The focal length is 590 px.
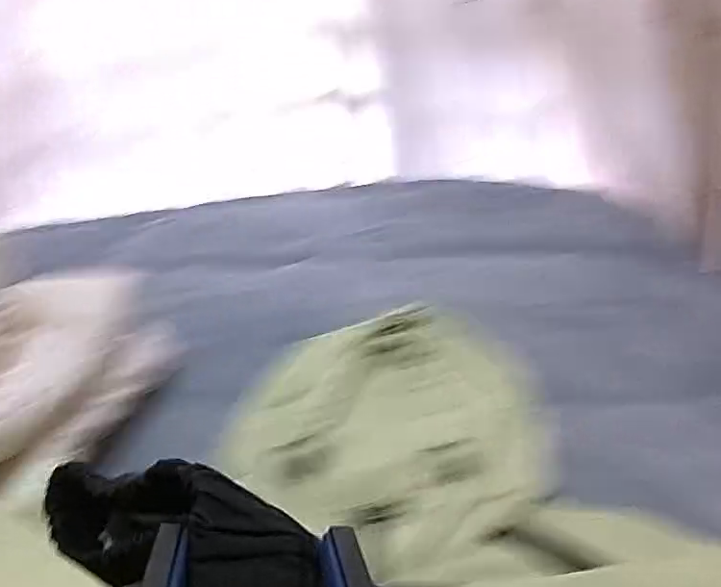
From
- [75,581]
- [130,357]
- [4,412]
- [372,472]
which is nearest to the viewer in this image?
[75,581]

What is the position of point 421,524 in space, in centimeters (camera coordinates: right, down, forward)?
(4.6, 15.6, 38.3)

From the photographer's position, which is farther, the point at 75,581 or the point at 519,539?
the point at 519,539

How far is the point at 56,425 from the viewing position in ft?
1.346

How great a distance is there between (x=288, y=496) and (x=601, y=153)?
1069 millimetres

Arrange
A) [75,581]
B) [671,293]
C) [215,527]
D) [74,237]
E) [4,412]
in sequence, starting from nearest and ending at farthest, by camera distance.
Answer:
1. [215,527]
2. [75,581]
3. [4,412]
4. [671,293]
5. [74,237]

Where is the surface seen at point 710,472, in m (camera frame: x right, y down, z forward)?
(0.304, 0.133, 0.422)

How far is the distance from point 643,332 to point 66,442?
60.5 cm

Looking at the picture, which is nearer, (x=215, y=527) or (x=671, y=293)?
(x=215, y=527)

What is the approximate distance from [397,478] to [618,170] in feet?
3.282

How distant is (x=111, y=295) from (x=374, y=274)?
0.369 m

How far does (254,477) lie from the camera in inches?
16.48

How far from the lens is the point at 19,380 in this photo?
40.1cm

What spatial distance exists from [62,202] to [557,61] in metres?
1.151

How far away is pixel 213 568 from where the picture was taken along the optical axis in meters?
0.114

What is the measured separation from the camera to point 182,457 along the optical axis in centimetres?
46.8

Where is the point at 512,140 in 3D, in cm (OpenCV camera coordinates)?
(33.3, -33.4, 122.0)

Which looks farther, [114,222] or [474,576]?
[114,222]

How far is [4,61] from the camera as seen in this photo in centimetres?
111.2

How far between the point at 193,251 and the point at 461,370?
54.2cm

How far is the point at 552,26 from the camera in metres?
1.104

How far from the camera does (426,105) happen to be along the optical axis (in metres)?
1.205

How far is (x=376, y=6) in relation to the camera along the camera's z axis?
112.5 cm
